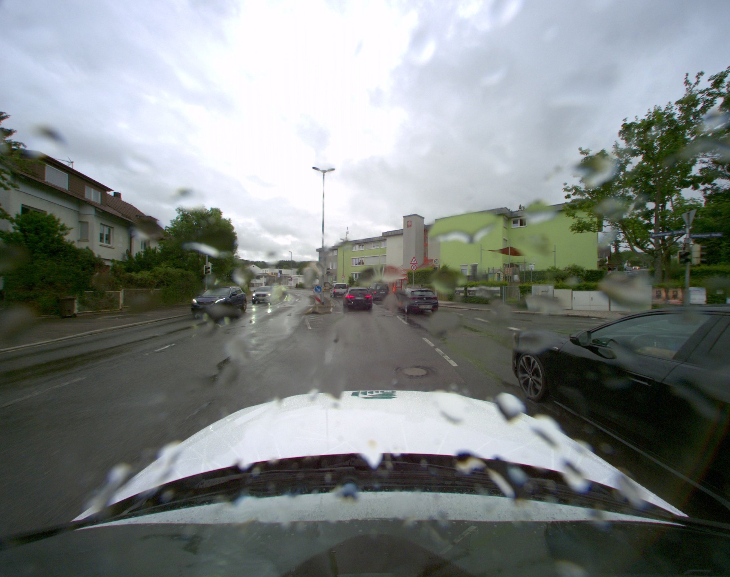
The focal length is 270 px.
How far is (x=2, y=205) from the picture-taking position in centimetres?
1185

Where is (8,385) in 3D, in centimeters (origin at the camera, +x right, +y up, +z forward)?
(-1444, -389, 1092)

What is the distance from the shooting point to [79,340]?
8317 mm

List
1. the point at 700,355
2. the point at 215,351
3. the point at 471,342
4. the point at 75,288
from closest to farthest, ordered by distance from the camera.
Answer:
the point at 700,355 → the point at 215,351 → the point at 471,342 → the point at 75,288

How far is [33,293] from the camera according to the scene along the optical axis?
1168cm

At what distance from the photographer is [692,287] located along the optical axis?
44.3 feet

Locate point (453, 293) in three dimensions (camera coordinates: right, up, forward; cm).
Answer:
(726, -53, 2378)

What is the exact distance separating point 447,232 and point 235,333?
3583 cm

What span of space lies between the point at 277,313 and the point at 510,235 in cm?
3322

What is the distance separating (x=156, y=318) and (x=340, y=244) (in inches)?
1969

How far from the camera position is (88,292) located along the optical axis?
13513 millimetres

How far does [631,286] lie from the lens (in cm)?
1457

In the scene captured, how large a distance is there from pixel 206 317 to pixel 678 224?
24.5 m

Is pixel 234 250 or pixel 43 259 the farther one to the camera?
pixel 234 250

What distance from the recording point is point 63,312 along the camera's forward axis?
486 inches

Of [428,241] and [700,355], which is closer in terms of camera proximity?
[700,355]

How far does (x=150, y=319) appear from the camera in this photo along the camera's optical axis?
504 inches

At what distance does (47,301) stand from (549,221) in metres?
43.4

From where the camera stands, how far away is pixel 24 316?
11.5m

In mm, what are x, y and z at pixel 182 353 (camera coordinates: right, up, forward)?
(-4433, -1549, 6446)

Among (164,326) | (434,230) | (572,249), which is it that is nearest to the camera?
(164,326)

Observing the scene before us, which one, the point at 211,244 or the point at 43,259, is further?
the point at 211,244

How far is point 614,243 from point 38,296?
33.0 metres
